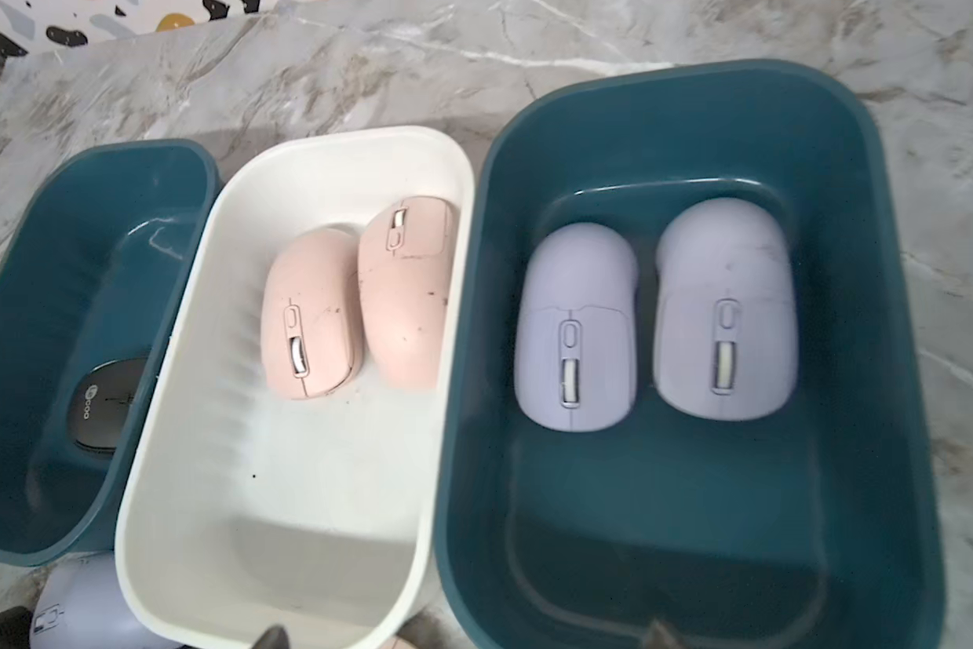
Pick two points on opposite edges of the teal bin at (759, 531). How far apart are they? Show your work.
Physical span: about 16.5 cm
Edges: (444, 437), (918, 384)
Span in the image = sqrt((918 - 444)^2 + (437 - 384)^2) = 477 px
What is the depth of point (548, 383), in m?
0.249
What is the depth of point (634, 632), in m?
0.227
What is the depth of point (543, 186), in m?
0.290
